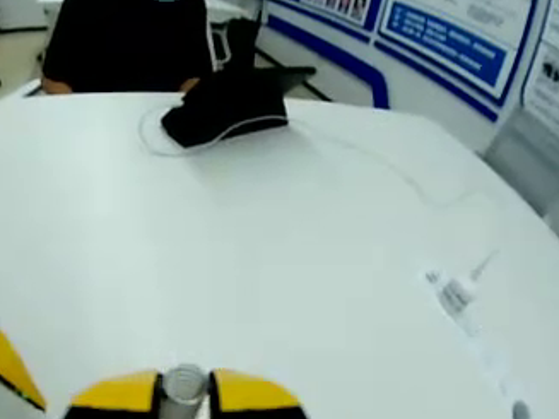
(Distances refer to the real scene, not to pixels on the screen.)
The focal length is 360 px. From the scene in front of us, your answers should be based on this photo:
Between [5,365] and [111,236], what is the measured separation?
0.640 feet

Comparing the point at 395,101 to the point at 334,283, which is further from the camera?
the point at 395,101

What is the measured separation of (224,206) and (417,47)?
7.849ft

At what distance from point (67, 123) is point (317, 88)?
10.146ft

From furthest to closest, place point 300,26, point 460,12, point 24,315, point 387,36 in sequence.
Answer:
1. point 300,26
2. point 387,36
3. point 460,12
4. point 24,315

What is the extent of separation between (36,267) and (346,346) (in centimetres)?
27.8

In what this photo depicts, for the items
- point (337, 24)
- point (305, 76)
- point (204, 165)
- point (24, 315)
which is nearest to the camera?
point (24, 315)

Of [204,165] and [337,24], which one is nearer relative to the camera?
[204,165]

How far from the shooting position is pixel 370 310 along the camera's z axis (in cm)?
34.1

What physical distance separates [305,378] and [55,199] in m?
0.298

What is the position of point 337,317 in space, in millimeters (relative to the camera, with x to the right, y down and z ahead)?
(57, 98, 322)

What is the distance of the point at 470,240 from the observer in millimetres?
518

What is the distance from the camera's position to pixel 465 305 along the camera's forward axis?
1.158ft

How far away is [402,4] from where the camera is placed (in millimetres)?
2226

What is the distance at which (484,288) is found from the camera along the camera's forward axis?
17.02 inches

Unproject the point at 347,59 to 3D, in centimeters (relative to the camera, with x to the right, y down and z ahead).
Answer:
(63.7, -125.2, 285.0)

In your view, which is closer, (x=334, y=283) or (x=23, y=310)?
(x=23, y=310)

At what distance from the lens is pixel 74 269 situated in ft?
0.871

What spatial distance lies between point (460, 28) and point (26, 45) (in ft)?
13.473

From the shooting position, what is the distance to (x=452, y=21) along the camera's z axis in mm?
1924

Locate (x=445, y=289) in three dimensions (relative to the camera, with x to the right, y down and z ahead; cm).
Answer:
(19.3, 8.9, 37.2)

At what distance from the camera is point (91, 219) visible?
317 millimetres

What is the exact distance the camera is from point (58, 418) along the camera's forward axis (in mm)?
171
